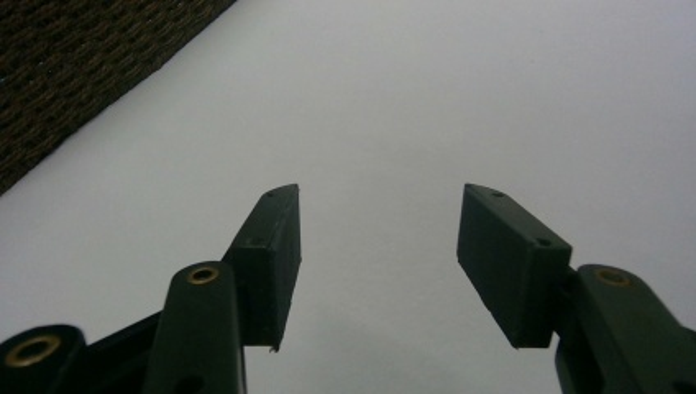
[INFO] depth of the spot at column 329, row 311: 193 mm
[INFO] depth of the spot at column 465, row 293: 183 mm
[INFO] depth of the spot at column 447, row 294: 185 mm
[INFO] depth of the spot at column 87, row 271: 241 mm
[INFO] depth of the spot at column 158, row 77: 359 mm
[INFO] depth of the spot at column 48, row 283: 242 mm
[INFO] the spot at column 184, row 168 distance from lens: 278 mm
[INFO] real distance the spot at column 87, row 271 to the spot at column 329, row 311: 174 mm
